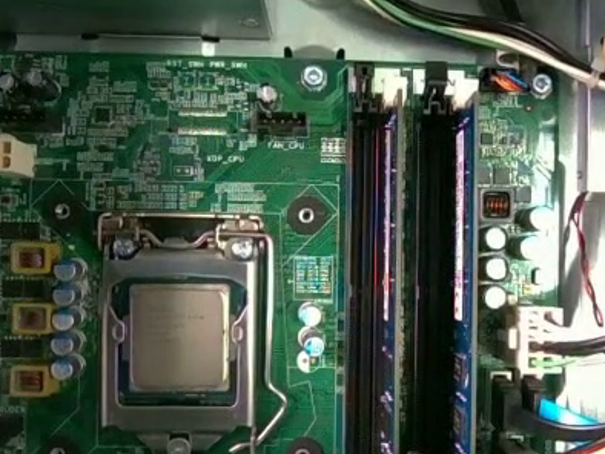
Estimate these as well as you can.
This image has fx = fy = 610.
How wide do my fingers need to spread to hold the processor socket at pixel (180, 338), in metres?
0.030 metres
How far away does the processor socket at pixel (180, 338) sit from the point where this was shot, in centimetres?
18.2 centimetres
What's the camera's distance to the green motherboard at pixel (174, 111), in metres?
0.189 metres
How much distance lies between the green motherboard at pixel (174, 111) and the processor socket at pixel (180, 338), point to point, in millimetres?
70 millimetres
